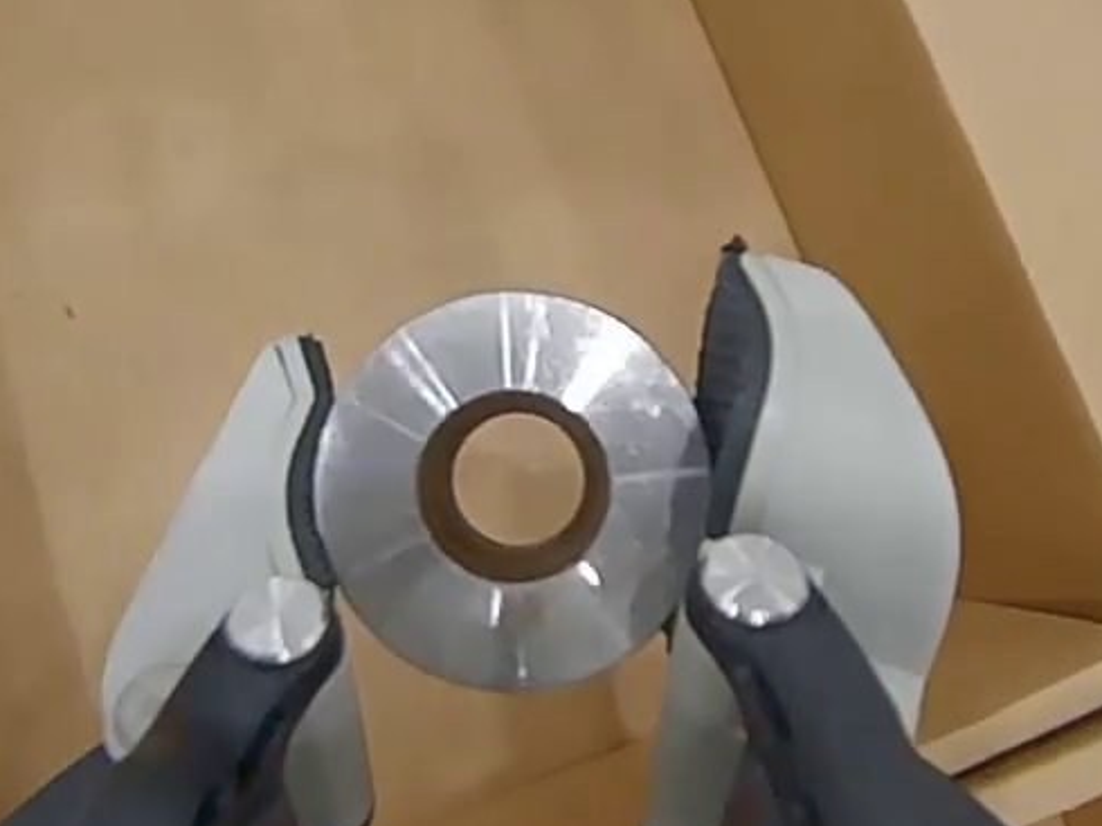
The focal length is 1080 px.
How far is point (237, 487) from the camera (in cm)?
10.5
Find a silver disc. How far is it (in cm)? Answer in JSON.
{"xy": [464, 606], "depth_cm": 10.8}
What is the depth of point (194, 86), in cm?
23.4
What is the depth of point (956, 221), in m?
0.183
